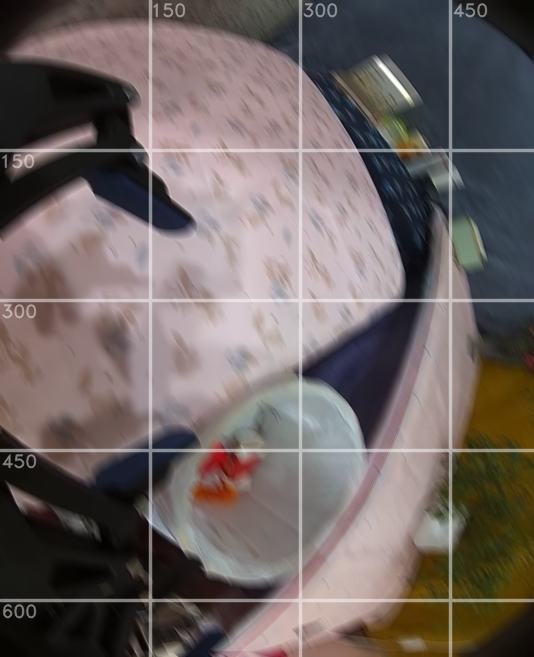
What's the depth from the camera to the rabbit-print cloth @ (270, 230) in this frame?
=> 250 millimetres
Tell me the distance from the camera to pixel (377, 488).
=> 284 millimetres
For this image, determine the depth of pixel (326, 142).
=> 341 millimetres
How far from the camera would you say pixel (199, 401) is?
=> 189 millimetres
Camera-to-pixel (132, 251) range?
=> 168 millimetres
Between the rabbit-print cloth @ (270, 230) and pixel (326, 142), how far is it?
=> 259 millimetres
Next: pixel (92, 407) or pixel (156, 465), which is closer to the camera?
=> Pixel (156, 465)
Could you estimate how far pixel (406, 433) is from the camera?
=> 332 millimetres
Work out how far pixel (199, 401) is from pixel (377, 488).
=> 286 millimetres
